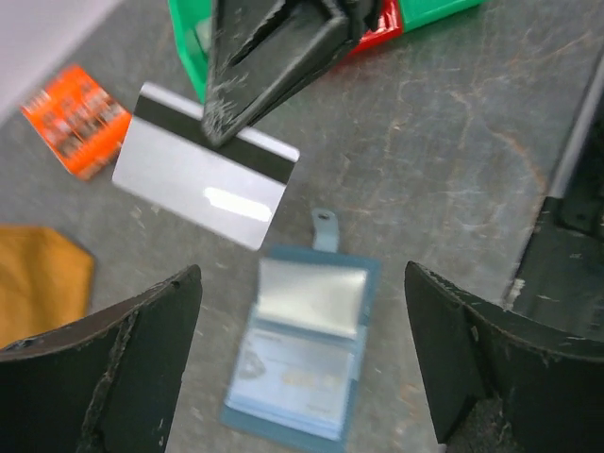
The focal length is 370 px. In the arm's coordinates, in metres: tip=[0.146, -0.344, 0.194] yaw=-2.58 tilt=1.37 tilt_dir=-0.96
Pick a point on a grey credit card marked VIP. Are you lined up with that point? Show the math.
Grey credit card marked VIP: at (227, 189)
Where the gripper would land if it went straight down: (358, 352)
Offset right in the image ≈ -0.037 m
Offset up in the image ≈ 0.048 m
Image right, in the arm's axes = (cos(yaw), sin(yaw)) = (cos(-2.58), sin(-2.58)) = (-0.846, -0.533)
Image up, in the arm's axes = (-sin(yaw), cos(yaw)) = (0.533, -0.846)
Move = offset right * image right + offset up * image up = -0.037 * (-0.846, -0.533) + 0.048 * (0.533, -0.846) = (0.057, -0.021) m
Goal = tip + move = (0.146, -0.344) + (0.057, -0.021) = (0.203, -0.365) m
Length of the move = sqrt(0.057^2 + (-0.021)^2) = 0.061 m
Lined up (within 0.02 m)? 0.061 >= 0.02, so no
